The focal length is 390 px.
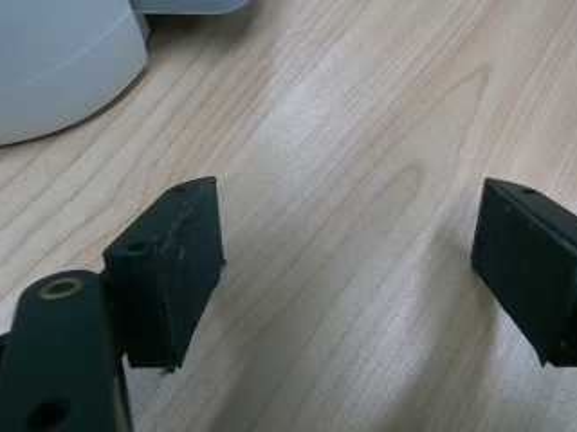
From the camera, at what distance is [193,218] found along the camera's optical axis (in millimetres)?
84

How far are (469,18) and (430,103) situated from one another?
1.79 inches

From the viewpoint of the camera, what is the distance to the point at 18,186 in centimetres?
12.0

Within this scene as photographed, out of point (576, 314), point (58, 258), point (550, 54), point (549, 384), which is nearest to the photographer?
point (576, 314)

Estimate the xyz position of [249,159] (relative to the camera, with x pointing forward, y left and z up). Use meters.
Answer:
(0.119, 0.011, 0.017)

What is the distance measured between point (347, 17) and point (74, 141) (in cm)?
10.3

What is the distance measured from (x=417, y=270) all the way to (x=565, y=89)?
0.09 m

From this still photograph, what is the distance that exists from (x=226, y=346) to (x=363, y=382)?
0.111ft

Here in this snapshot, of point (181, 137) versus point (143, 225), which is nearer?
point (143, 225)

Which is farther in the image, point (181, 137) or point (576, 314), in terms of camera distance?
point (181, 137)

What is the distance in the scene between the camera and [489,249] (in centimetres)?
8.4

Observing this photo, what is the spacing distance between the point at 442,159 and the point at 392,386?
6.7 centimetres

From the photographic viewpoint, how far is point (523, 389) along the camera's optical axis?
0.284ft

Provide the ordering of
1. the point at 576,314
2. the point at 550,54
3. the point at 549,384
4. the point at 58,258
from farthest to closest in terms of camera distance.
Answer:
the point at 550,54 → the point at 58,258 → the point at 549,384 → the point at 576,314

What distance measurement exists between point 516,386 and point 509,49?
113 mm

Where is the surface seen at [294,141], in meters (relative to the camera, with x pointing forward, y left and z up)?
(0.121, -0.002, 0.023)

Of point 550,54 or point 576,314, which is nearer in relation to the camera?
point 576,314

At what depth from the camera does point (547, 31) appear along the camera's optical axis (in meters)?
0.14

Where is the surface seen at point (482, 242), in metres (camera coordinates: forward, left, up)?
(0.087, -0.045, -0.006)

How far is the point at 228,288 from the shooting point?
103mm

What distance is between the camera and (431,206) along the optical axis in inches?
4.28

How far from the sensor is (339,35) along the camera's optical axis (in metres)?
0.14

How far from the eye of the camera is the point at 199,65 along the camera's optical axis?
136 mm
